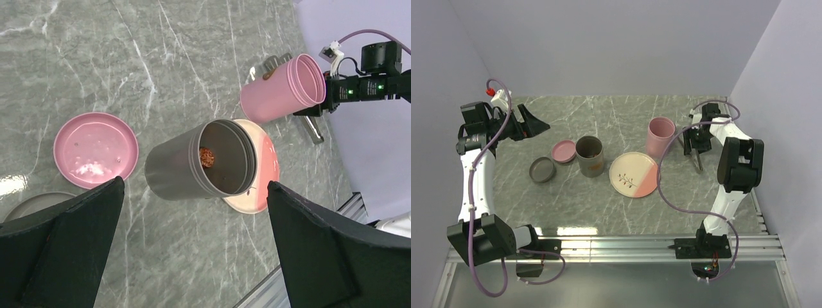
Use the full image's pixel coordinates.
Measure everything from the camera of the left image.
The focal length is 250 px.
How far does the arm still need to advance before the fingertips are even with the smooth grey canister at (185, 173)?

Looks like 109 millimetres.

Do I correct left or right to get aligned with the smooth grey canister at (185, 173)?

Confirmed: left.

